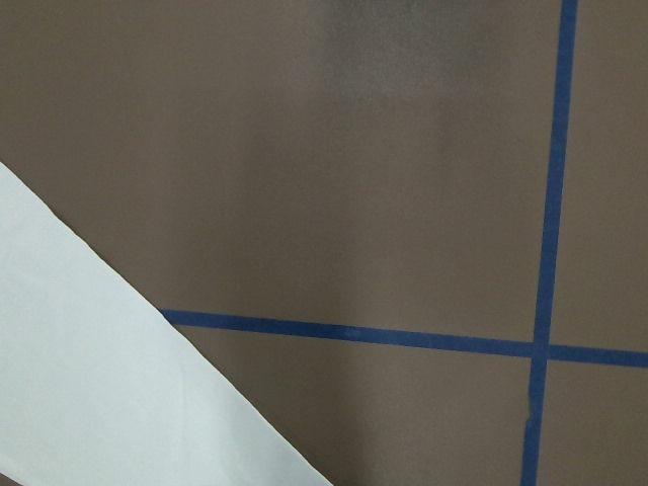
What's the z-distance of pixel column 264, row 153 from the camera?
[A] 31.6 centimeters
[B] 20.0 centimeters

[A]

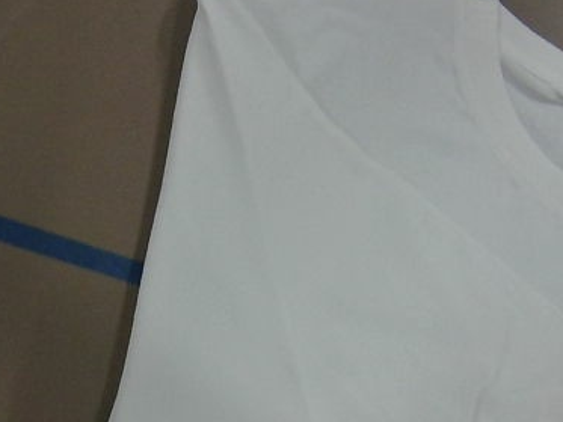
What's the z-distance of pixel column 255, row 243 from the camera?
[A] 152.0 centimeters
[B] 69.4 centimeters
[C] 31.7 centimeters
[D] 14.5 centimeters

[C]

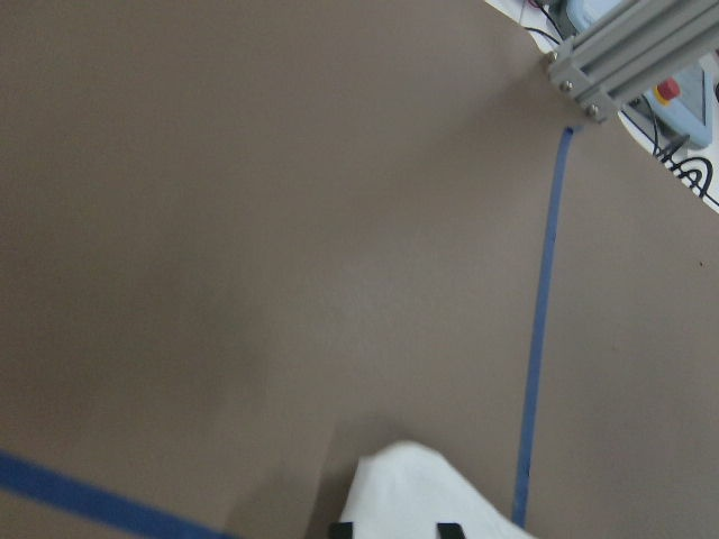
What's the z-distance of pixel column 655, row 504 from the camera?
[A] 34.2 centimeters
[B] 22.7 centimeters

[A]

